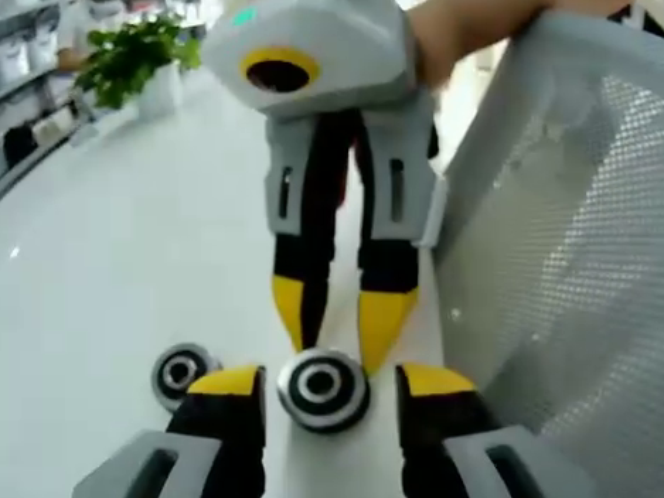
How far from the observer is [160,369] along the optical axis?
13.4 centimetres

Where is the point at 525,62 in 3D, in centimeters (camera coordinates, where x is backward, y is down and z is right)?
(-14.7, -12.6, 13.7)

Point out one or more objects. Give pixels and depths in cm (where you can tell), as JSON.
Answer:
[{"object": "white mesh panel", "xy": [598, 234]}, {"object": "green plant", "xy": [138, 54], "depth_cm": 48.7}, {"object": "metal wheel", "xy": [324, 392], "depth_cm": 12.6}]

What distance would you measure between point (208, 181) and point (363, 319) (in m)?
0.269

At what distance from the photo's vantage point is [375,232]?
12.4cm

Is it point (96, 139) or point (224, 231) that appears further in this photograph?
point (96, 139)

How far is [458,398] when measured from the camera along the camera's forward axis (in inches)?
3.01

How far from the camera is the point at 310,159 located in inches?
5.44

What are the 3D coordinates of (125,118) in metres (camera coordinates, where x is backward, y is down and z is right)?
(-0.755, -0.421, -0.685)

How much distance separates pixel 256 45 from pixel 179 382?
0.153 meters

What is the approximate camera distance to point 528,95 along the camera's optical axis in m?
0.154

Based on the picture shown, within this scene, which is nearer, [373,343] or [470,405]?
[470,405]

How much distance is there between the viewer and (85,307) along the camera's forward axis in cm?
19.4

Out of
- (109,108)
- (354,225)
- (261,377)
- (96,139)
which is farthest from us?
(96,139)

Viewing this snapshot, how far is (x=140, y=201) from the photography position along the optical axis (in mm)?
311

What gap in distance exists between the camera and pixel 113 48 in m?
0.467

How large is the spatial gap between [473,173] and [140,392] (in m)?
0.286

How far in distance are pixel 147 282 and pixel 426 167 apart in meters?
0.221
